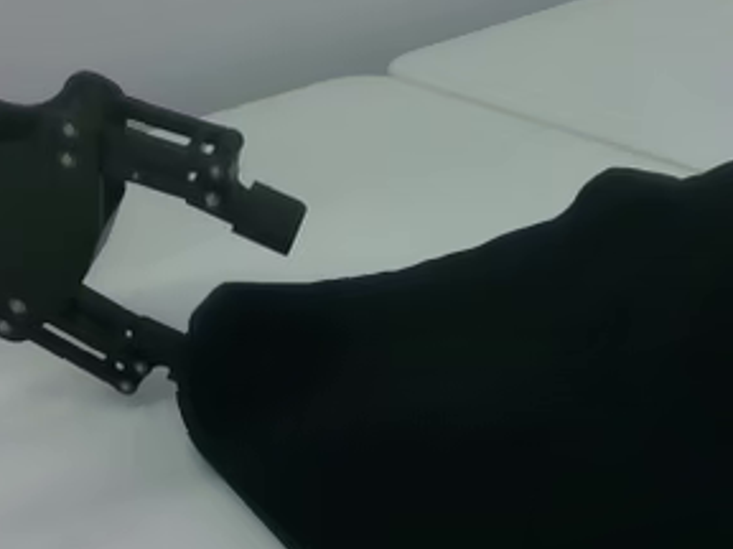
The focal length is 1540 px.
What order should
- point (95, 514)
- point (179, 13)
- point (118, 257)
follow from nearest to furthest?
point (95, 514)
point (118, 257)
point (179, 13)

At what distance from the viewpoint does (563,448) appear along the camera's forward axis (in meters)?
0.435

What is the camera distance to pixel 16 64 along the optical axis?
2.667 ft

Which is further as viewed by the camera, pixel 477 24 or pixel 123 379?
pixel 477 24

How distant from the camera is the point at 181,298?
0.588 metres

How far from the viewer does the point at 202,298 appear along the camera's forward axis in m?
0.585

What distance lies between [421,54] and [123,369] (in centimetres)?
40.9

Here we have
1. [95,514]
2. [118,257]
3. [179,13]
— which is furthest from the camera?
[179,13]

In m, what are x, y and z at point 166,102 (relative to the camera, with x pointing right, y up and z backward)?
(-0.110, 0.095, -0.856)

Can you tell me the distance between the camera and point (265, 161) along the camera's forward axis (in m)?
0.731

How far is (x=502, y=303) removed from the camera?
1.714ft

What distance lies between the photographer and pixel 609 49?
0.821m

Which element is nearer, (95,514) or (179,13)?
(95,514)

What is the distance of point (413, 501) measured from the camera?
1.375 ft

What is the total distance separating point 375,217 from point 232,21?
26.0cm

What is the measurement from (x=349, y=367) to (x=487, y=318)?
0.171 ft

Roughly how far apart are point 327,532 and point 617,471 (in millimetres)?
81

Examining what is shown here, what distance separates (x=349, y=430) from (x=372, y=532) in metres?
0.055

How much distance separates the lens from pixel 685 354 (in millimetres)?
478

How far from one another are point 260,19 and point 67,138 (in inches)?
17.15

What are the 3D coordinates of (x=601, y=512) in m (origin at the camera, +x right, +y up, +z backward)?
(0.062, -0.062, -0.403)

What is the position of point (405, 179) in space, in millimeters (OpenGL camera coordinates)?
(17, 42, -678)

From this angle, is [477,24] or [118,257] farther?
[477,24]
